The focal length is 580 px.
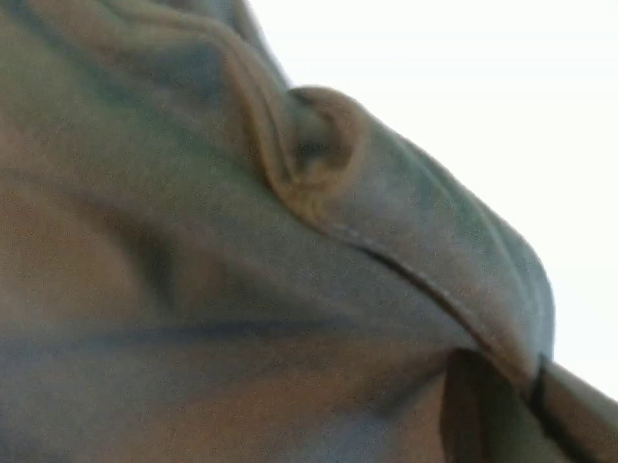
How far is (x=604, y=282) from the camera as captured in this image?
0.703 feet

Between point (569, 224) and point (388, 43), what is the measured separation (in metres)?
0.089

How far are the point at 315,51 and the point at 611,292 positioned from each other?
0.440 ft

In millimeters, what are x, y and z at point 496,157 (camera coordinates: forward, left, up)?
(201, -62, 25)

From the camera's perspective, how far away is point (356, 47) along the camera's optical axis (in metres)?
0.187

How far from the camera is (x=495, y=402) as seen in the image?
9.9 centimetres

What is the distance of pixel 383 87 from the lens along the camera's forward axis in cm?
18.9

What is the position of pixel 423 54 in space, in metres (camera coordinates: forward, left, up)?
(0.193, -0.037, 0.057)

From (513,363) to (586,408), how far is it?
0.018 metres

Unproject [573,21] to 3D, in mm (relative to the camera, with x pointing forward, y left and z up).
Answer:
(206, -89, 71)

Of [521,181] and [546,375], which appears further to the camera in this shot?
[521,181]

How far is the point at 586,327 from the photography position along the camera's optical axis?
0.700 ft

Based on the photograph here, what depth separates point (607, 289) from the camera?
215mm

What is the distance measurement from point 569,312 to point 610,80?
3.23 inches

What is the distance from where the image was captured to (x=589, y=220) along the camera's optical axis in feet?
0.695

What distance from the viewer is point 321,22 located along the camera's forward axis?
7.23 inches

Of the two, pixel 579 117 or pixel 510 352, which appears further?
pixel 579 117

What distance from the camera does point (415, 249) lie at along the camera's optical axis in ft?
0.420

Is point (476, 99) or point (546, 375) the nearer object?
point (546, 375)

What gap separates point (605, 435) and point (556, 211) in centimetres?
12.8

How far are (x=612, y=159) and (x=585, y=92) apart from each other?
2.5cm
